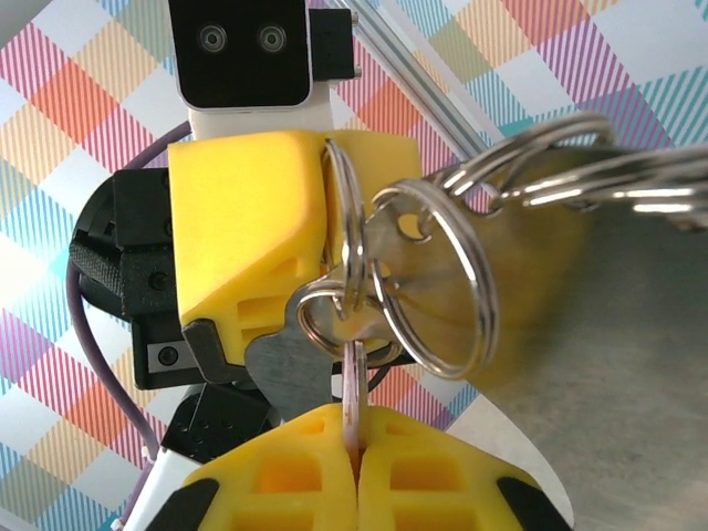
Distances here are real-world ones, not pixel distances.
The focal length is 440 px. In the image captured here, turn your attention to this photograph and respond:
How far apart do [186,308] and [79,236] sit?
0.492 ft

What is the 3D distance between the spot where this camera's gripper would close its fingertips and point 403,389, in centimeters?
77.9

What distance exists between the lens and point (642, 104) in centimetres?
46.3

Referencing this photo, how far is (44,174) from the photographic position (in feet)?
2.125

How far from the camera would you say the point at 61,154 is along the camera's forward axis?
0.649 meters

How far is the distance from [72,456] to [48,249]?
0.344m

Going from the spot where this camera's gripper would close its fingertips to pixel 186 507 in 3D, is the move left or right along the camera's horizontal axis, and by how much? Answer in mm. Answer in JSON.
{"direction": "left", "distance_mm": 23}

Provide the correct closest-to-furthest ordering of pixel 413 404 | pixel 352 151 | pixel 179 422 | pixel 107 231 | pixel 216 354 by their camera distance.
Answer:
pixel 352 151, pixel 216 354, pixel 107 231, pixel 179 422, pixel 413 404

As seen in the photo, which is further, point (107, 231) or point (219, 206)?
point (107, 231)

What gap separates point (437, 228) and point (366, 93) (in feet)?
2.415

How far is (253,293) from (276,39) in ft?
0.322

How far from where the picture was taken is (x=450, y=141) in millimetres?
783

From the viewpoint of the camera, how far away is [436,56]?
2.202 ft

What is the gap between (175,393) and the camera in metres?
0.728

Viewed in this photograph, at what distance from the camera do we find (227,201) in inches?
2.66

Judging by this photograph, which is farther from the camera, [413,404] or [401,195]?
[413,404]

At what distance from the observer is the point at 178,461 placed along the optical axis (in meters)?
0.242

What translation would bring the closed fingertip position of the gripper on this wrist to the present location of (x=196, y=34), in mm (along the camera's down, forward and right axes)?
(-104, 35, -47)

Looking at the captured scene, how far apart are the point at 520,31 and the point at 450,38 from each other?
0.125 m

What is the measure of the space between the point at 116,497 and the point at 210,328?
0.852m

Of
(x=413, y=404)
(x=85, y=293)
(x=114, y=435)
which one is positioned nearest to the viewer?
(x=85, y=293)

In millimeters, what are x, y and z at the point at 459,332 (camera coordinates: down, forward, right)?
(10, 65, 16)

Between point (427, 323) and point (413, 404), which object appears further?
point (413, 404)

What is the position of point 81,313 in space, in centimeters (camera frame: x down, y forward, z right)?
(2.3, 21.6, -13.4)

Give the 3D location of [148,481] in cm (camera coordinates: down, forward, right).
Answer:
(13.1, 26.3, -12.2)

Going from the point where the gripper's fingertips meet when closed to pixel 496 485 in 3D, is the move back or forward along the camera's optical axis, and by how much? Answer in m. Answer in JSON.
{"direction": "back", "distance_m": 0.032}

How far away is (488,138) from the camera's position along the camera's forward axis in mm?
750
